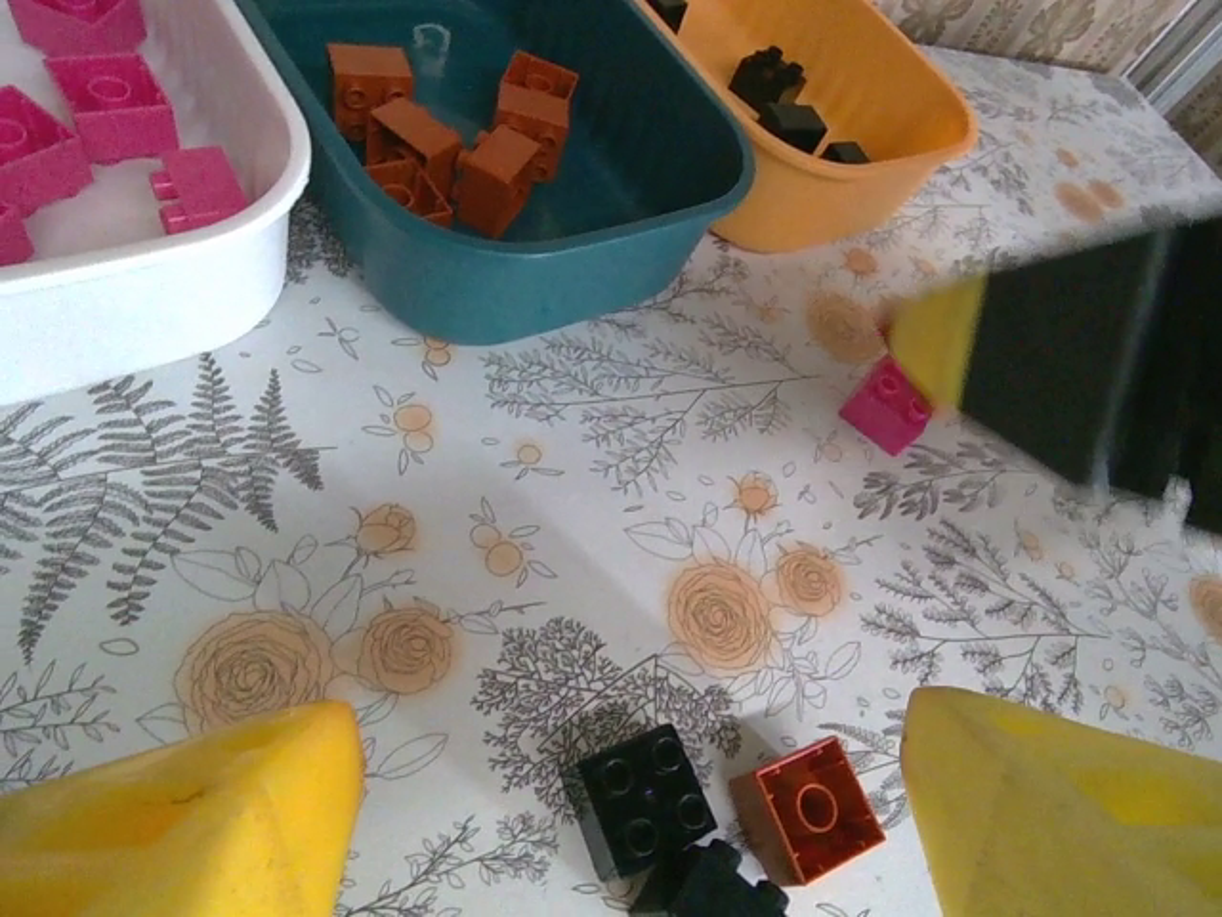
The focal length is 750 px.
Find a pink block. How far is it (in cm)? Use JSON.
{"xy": [121, 109], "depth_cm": 26.0}
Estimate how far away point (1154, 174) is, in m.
0.581
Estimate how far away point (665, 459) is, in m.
0.289
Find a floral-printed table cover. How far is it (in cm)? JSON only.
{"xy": [558, 543], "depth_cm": 25.6}
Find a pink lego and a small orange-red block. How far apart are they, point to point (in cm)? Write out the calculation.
Pink lego: pixel (884, 409), depth ≈ 31.6 cm
Small orange-red block: pixel (808, 820), depth ≈ 21.8 cm
Difference in the image plane ≈ 14.0 cm
Depth difference = 31.6 − 21.8 = 9.8 cm
Total distance = √(difference in the image plane² + depth difference²) = √(14.0² + 9.8²) = 17.1 cm
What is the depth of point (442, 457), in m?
0.259
